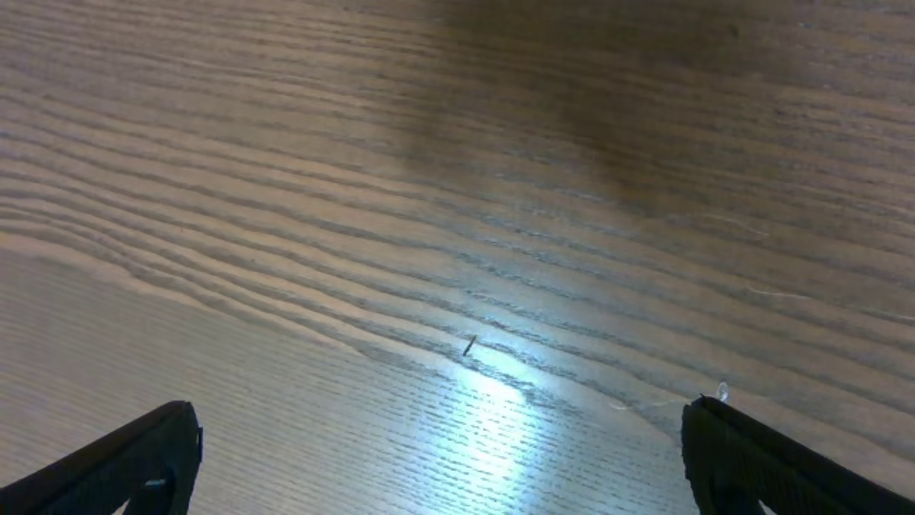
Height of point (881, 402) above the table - 0.0 in
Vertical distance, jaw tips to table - 4.1 in
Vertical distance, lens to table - 7.5 in
